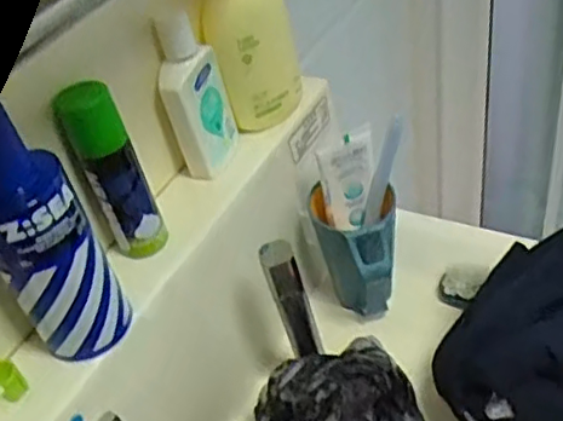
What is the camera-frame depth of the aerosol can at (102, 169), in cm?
47.6
